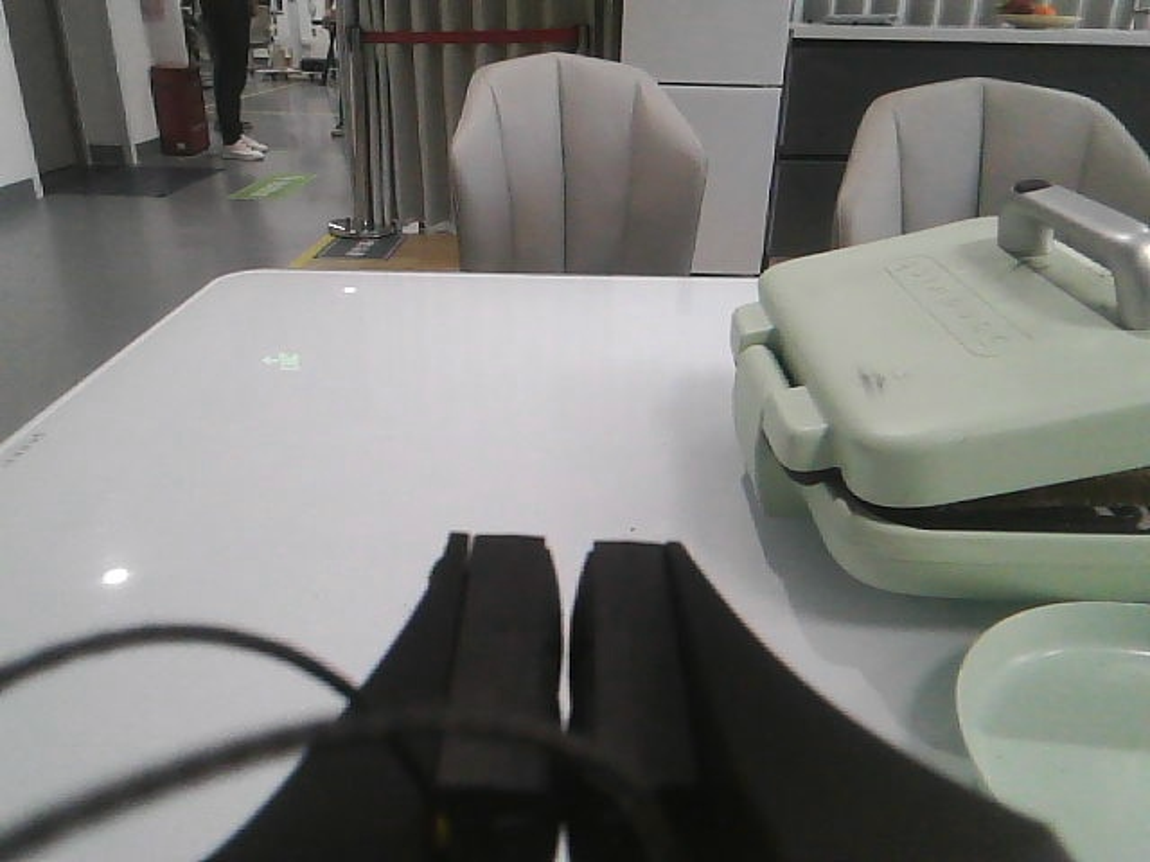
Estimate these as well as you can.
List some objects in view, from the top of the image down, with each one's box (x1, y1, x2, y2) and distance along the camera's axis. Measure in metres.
- beige chair: [451, 54, 706, 275]; 1.733 m
- beige chair: [832, 77, 1150, 246]; 1.336 m
- green sandwich maker: [731, 181, 1150, 602]; 0.365 m
- pale green plate: [958, 602, 1150, 862]; 0.354 m

